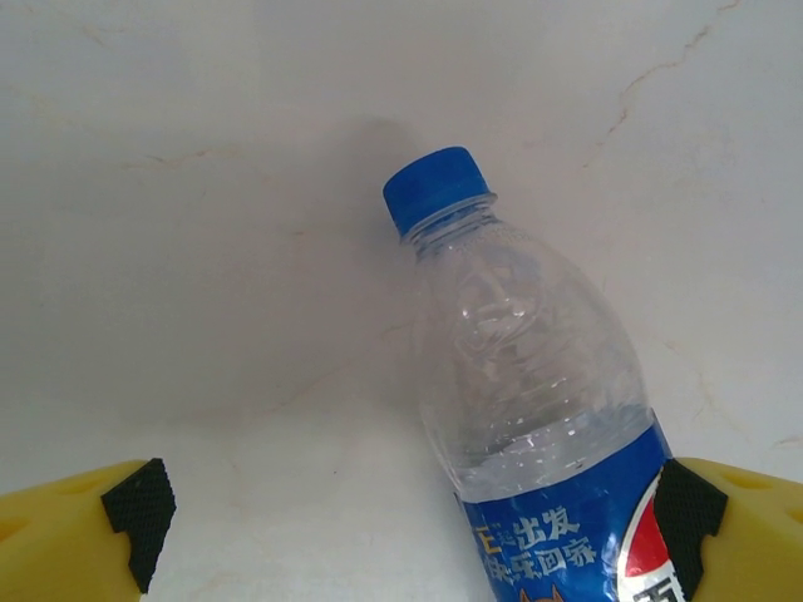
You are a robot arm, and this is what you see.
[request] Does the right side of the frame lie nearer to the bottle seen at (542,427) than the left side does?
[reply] yes
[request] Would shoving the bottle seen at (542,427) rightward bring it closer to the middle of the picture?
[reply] no
